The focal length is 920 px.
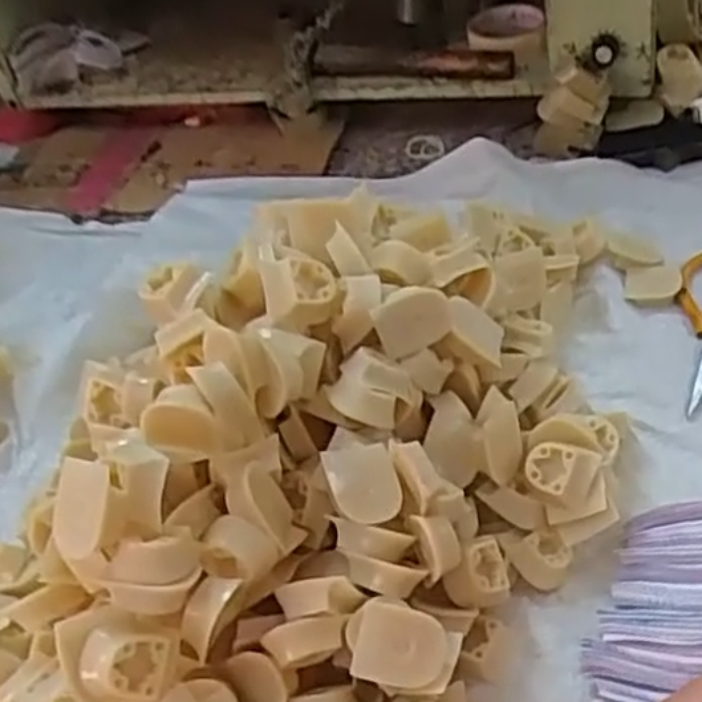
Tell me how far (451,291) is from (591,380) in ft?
0.504

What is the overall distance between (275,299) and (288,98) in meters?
0.497

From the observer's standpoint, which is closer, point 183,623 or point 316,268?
point 183,623

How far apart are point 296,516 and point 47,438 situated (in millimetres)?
294

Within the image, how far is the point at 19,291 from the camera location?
917 millimetres

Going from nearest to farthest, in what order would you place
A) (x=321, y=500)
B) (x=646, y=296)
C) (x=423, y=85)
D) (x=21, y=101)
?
(x=321, y=500) < (x=646, y=296) < (x=423, y=85) < (x=21, y=101)

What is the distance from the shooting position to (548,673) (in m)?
0.527

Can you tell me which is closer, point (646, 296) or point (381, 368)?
point (381, 368)

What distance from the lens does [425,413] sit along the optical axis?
0.601 meters

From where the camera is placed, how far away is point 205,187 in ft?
3.235

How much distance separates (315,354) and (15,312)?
44.1cm

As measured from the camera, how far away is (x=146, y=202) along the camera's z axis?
3.371 ft

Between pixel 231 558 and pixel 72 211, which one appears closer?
pixel 231 558

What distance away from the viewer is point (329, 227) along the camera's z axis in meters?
0.643

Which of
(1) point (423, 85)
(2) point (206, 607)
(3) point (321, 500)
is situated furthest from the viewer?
(1) point (423, 85)

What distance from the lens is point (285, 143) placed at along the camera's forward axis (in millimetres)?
1060

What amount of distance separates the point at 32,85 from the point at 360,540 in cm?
81.5

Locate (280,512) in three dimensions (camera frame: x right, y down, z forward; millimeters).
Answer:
(-38, 91, 518)

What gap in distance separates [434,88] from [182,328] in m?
0.546

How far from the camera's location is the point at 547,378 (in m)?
0.626

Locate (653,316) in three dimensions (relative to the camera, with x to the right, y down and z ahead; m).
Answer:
(0.250, -0.029, 0.744)

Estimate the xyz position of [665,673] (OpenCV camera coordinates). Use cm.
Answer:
(17.4, 17.9, 47.8)

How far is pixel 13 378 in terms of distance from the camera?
2.690ft
